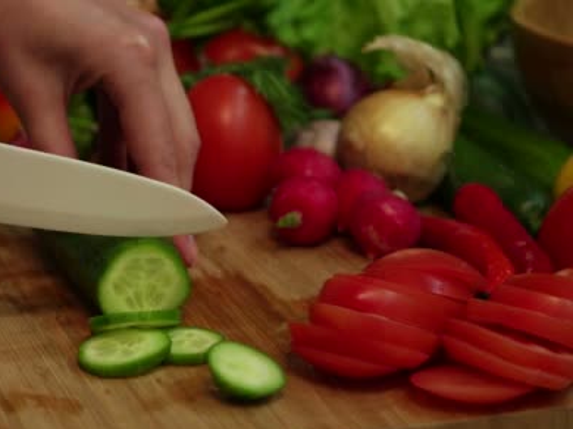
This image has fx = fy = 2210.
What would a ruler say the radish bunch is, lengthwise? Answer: approx. 7.8 cm
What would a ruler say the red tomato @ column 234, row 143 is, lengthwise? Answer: approx. 7.3 cm
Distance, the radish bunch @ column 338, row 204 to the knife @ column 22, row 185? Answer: approx. 20.6 cm
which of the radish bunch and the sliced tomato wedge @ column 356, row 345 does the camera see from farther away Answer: the radish bunch
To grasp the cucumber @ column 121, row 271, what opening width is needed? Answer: approx. 3.6 cm
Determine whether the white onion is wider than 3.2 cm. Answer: yep
